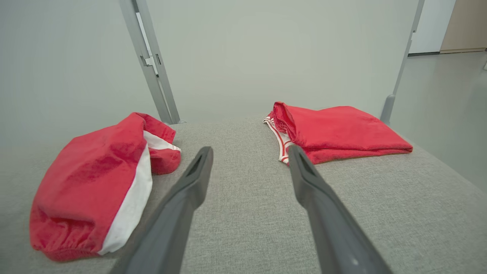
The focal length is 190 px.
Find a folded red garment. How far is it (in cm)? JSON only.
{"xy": [334, 131], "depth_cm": 31.8}
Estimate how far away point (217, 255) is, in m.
0.18
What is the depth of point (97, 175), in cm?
21.0
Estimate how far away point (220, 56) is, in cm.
68.4
